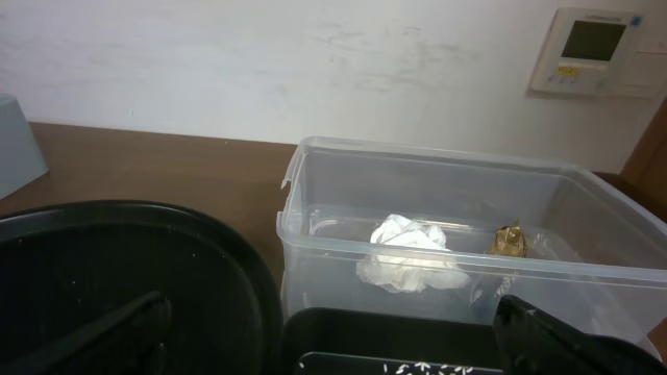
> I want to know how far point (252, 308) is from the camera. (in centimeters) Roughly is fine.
29 centimeters.
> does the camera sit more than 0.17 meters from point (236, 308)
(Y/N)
Y.
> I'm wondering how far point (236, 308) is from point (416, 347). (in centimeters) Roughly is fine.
15 centimeters.
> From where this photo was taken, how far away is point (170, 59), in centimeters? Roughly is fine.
55 centimeters.
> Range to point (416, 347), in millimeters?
263 millimeters.
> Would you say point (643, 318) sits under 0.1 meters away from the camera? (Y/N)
N.
